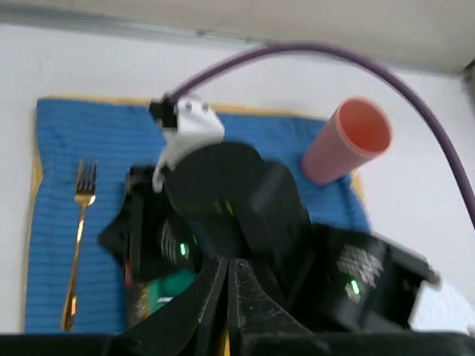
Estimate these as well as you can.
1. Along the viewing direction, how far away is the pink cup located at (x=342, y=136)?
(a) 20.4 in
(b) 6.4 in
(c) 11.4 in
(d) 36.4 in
a
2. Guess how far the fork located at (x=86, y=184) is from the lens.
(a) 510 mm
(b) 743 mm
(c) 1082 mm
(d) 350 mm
a
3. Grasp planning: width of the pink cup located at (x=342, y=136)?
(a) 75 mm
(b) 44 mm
a
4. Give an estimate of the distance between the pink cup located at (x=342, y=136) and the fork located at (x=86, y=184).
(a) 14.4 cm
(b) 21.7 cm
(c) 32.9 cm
c
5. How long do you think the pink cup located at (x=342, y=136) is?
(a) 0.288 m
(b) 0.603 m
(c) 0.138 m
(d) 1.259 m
c
